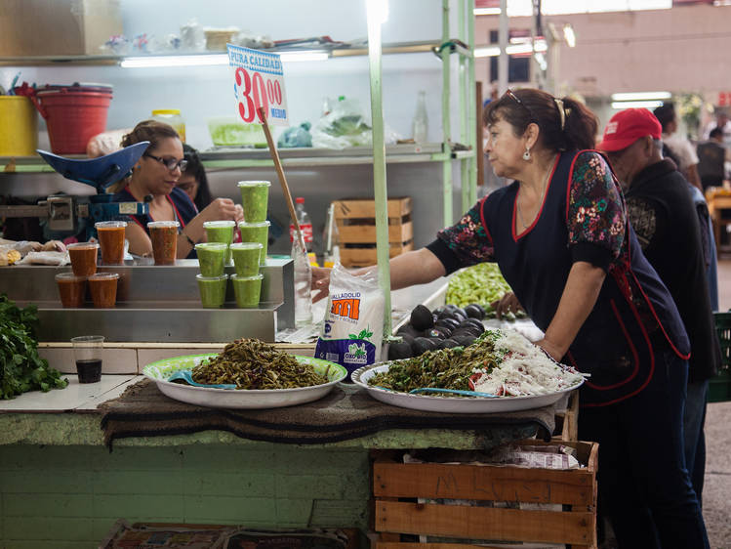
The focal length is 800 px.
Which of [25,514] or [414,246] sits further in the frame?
[414,246]

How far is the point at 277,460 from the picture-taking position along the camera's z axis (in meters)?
2.42

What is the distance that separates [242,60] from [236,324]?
830 mm

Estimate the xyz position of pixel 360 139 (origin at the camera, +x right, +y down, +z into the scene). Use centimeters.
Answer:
(-3, -89, 526)

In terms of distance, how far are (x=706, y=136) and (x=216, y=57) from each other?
1401cm

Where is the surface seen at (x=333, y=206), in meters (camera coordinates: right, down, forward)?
(-0.22, -0.46, 5.39)

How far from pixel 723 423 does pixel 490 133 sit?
3718 millimetres

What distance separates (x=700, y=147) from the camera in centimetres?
1337

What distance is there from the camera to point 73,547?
99.4 inches

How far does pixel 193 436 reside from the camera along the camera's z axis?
2.01 meters

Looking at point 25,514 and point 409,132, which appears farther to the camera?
point 409,132

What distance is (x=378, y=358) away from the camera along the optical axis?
2.42m

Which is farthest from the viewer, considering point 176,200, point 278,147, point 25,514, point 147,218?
point 278,147

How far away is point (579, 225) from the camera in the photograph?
2525 millimetres

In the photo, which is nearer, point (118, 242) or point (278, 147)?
point (118, 242)

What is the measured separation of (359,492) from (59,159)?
4.86 feet

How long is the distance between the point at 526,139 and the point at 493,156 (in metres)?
0.13

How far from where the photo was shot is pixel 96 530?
2512 mm

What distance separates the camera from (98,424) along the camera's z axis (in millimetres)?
2090

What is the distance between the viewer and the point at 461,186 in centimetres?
607

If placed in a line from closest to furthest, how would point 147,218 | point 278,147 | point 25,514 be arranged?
point 25,514 → point 147,218 → point 278,147

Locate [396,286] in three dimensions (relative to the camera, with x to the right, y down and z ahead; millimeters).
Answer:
(121, 47, 3094)

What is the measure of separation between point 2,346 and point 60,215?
72 cm
